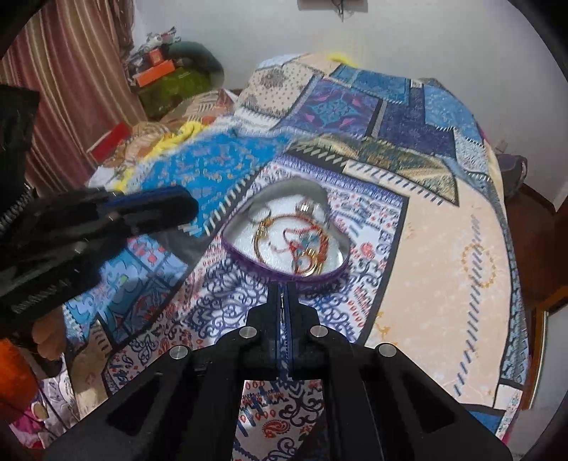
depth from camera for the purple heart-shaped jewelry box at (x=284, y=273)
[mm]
Approximately 160 mm.
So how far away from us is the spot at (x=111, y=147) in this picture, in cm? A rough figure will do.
Roughly 89 cm.
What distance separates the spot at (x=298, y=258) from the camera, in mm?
168 mm from the camera.
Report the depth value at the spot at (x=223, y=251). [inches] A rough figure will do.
I'd say 8 in.
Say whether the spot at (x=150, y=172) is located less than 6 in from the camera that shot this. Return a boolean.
False
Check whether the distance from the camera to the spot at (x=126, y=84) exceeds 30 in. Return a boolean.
True
